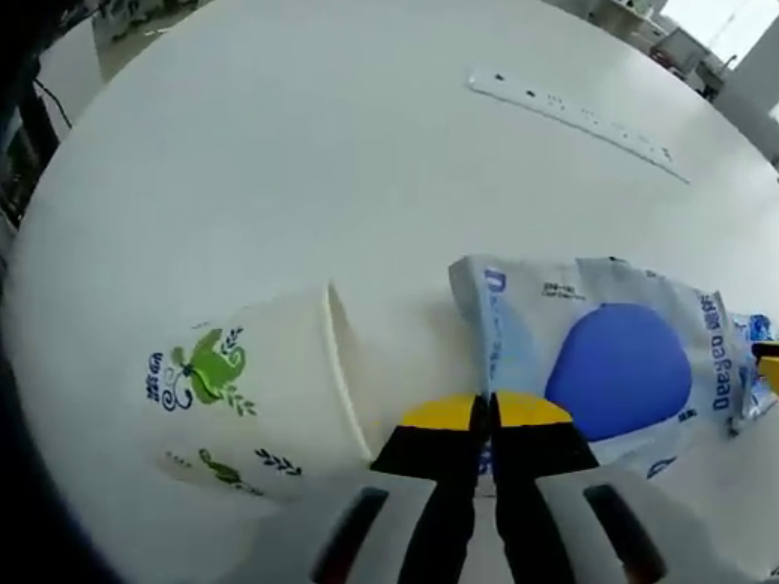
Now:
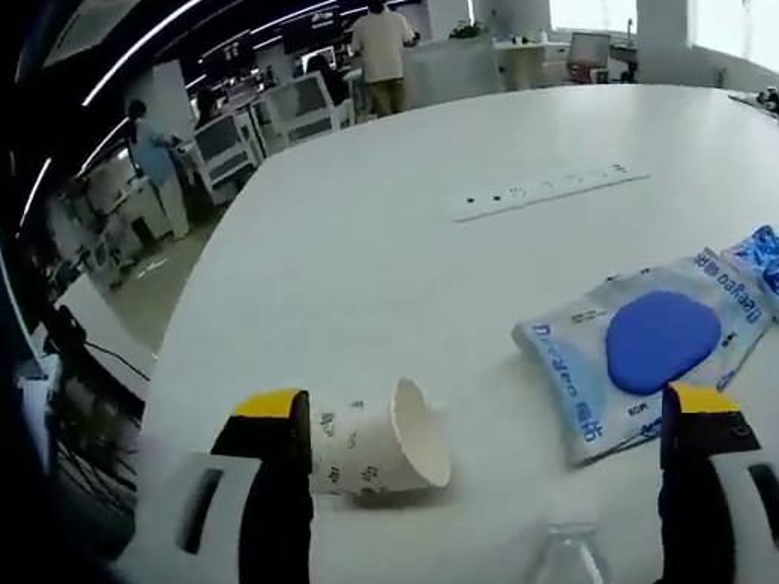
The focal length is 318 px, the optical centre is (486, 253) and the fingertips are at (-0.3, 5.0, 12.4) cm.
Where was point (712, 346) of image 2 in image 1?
[669, 412]
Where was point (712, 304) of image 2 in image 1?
[693, 362]
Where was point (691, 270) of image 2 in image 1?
[693, 308]
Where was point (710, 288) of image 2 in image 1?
[700, 343]
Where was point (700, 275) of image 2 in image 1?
[699, 320]
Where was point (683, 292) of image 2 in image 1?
[675, 328]
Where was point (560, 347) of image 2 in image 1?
[505, 319]
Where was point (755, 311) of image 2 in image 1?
[725, 399]
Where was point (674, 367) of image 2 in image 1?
[621, 419]
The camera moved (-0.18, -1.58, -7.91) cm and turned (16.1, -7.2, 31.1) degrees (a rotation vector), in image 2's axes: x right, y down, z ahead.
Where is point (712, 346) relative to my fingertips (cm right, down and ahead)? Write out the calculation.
In image 1: (669, 412)
Lens distortion: noticeable, but triangulation still works here
Without the rotation = (669, 412) rotated by (-16.1, 7.2, -31.1) degrees = (863, 390)
Parallax in x = 863 - 712 = 151 px
Pixels from centre = 863 - 486 = 377 px
Depth = (focal length · move right - pixels from centre · move ahead) / parallax = (318 · (-0.18) - 377 · (-7.91)) / 151 = (-57.24 - (-2982.07)) / 151 = 2924.83 / 151 = 19.4 cm
Right of the camera ≈ 17.7 cm
Down from the camera ≈ 7.2 cm
Offset = (right, down, depth) - fingertips = (17.7, 7.2, 19.4) - (-0.3, 5.0, 12.4) = (18.0, 2.2, 7.0) cm
Would closing now pinch that exact spot? no
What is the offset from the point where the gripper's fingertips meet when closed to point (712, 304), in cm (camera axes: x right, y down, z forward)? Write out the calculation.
In image 1: (693, 362)
Lens distortion: noticeable, but triangulation still works here
Without the rotation = (693, 362) rotated by (-16.1, 7.2, -31.1) degrees = (838, 318)
Parallax in x = 838 - 712 = 126 px
Pixels from centre = 838 - 486 = 352 px
Depth = (focal length · move right - pixels from centre · move ahead) / parallax = (318 · (-0.18) - 352 · (-7.91)) / 126 = (-57.24 - (-2784.32)) / 126 = 2727.08 / 126 = 21.6 cm
Right of the camera ≈ 19.1 cm
Down from the camera ≈ 4.3 cm
Offset = (right, down, depth) - fingertips = (19.1, 4.3, 21.6) - (-0.3, 5.0, 12.4) = (19.4, -0.7, 9.2) cm
Would closing now pinch that exact spot? no
